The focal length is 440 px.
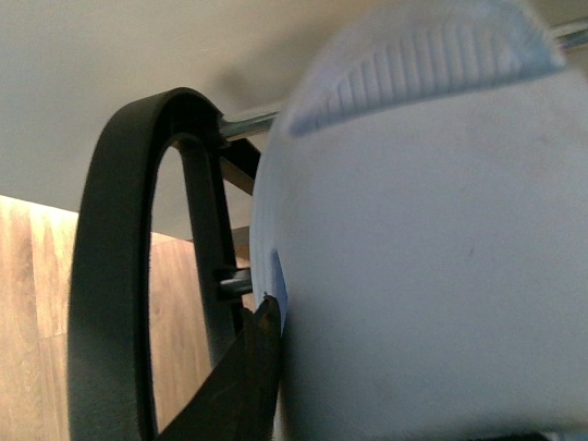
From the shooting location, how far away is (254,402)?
69 mm

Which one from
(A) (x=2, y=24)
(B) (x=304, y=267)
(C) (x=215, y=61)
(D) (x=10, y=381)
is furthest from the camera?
(D) (x=10, y=381)

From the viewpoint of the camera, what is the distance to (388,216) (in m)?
0.081

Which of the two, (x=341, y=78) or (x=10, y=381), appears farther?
(x=10, y=381)

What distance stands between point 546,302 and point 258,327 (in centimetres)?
5.1

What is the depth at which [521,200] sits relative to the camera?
7.6cm

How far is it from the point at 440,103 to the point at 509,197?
24 mm

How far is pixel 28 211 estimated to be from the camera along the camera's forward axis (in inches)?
30.54

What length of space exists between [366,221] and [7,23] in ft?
0.495

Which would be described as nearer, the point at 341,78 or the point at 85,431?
the point at 85,431

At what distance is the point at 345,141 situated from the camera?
0.301 feet

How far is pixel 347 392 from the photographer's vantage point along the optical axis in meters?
0.074

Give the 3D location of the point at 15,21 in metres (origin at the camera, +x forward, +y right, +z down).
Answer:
(0.151, -0.098, -0.070)

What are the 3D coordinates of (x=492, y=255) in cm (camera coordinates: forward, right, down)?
(7.3, 3.3, 0.6)

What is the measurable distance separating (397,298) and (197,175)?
10.1cm

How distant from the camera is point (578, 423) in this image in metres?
0.063

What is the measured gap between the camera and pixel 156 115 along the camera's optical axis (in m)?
0.116

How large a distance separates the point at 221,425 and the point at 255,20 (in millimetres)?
155

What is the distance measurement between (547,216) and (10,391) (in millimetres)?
875

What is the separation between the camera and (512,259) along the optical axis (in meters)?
0.072

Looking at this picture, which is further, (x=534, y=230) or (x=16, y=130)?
(x=16, y=130)

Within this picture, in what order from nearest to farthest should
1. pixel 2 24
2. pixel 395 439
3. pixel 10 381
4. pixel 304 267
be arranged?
pixel 395 439
pixel 304 267
pixel 2 24
pixel 10 381

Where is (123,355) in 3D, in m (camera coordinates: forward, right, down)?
(0.083, -0.033, 0.026)
